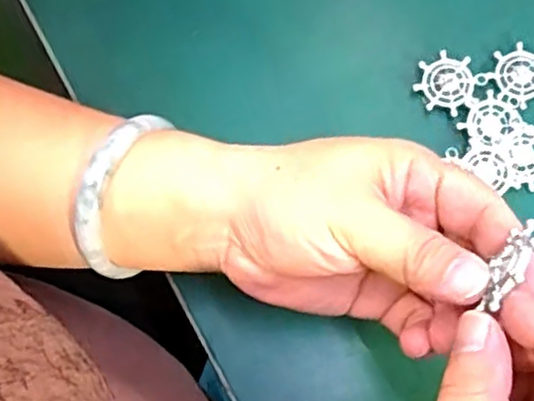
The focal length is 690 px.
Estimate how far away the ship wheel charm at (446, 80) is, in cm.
34.4
